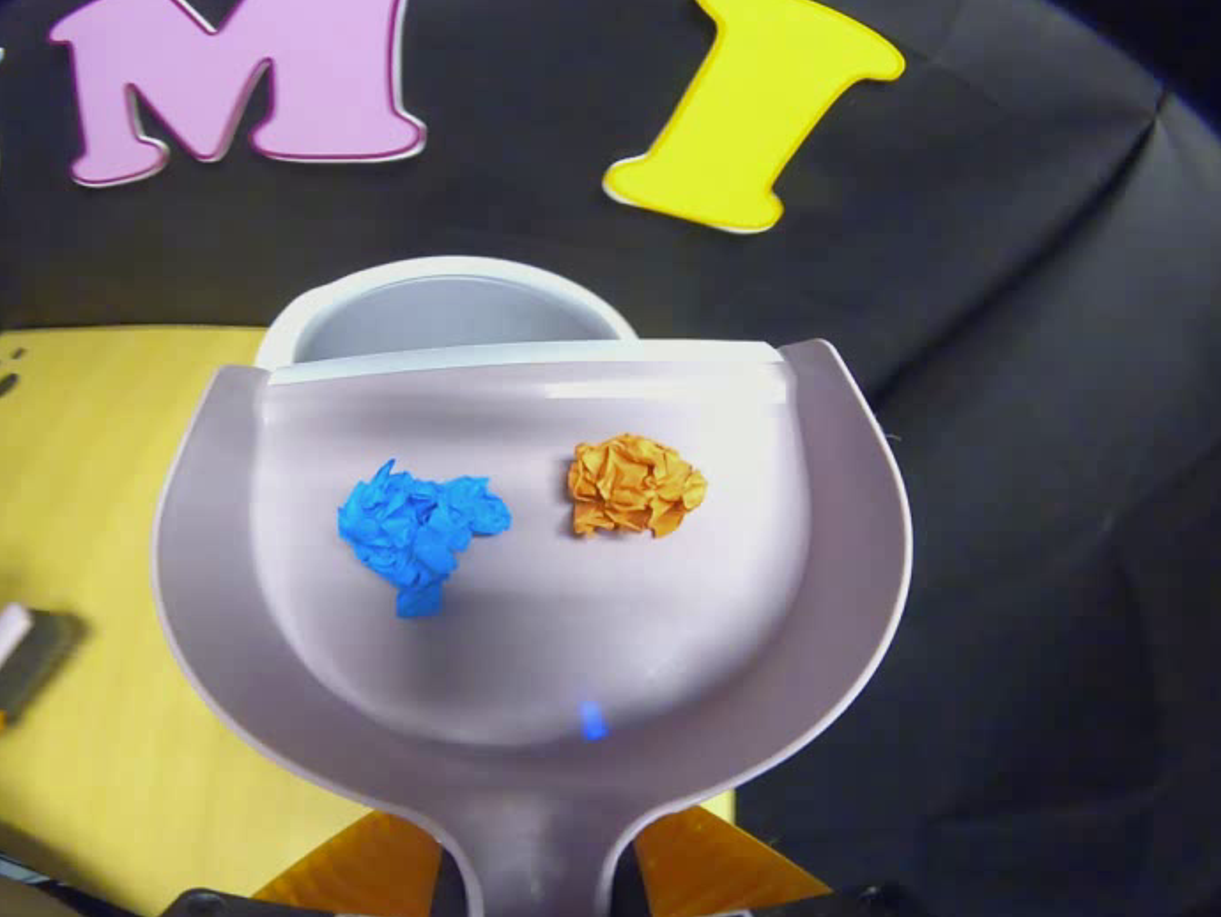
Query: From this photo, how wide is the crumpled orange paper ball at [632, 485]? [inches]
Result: Somewhere near 1.7 inches.
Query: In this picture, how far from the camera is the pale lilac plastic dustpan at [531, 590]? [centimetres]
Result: 16.8 centimetres or so.
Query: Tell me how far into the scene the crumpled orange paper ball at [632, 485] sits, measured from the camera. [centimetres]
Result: Roughly 16.6 centimetres from the viewpoint.
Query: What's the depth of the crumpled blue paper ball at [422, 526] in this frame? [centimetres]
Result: About 17.0 centimetres.
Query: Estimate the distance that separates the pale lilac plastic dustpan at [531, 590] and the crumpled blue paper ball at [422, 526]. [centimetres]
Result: It comes to 4.0 centimetres.
